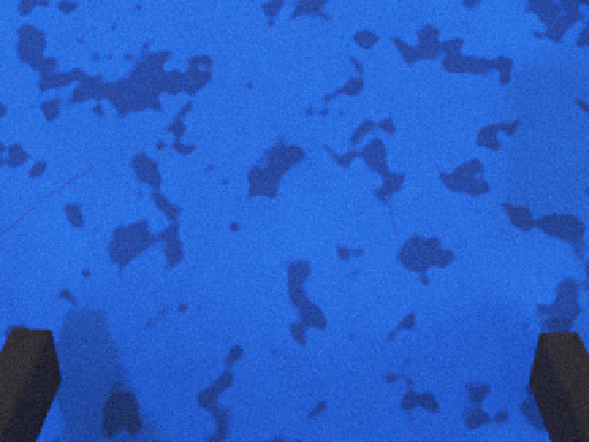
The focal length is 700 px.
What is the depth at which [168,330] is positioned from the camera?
0.497ft

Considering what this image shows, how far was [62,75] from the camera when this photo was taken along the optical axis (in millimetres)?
166

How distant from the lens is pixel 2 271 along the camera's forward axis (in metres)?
0.156

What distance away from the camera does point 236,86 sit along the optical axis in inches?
6.40

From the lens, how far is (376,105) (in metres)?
0.160

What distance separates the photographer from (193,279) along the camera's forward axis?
153 millimetres
